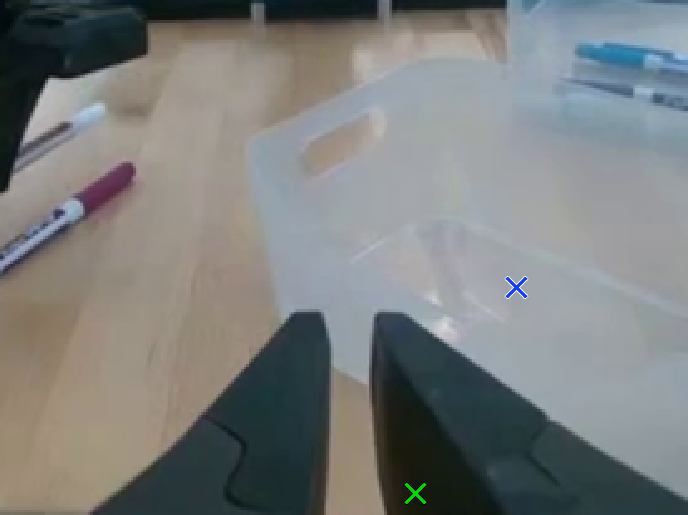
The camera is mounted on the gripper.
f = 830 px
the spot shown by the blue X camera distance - 14.6 in
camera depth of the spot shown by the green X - 3.4 in
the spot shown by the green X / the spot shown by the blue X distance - 11.5 in
